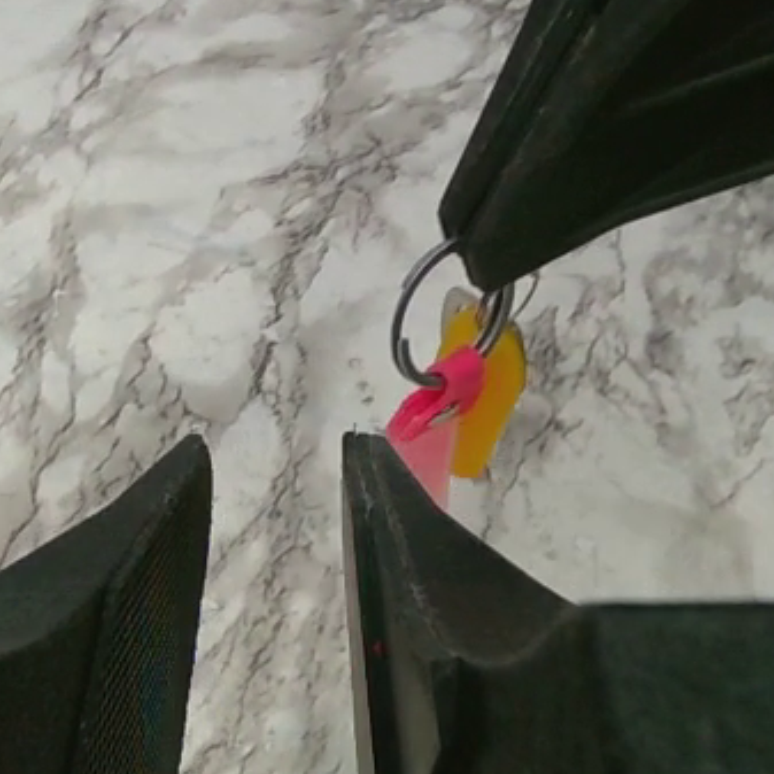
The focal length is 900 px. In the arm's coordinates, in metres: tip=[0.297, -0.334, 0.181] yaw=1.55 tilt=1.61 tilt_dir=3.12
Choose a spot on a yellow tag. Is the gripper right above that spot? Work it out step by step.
Yellow tag: pixel (483, 423)
Spot straight below the gripper: (239, 768)
Gap right in the image ≈ 0.042 m
Gap up in the image ≈ 0.025 m
Image right, in the arm's axes = (cos(yaw), sin(yaw)) = (cos(1.55), sin(1.55)) = (0.021, 1.000)
Image up, in the arm's axes = (-sin(yaw), cos(yaw)) = (-1.000, 0.021)
Move = gap right × image right + gap up × image up = 0.042 × (0.021, 1.000) + 0.025 × (-1.000, 0.021) = (-0.024, 0.043) m
Target = tip + move = (0.297, -0.334) + (-0.024, 0.043) = (0.273, -0.291) m
Distance to move = √((-0.024)² + 0.043²) = 0.049 m
Lined up (within 0.02 m)? 0.049 ≥ 0.02, so no
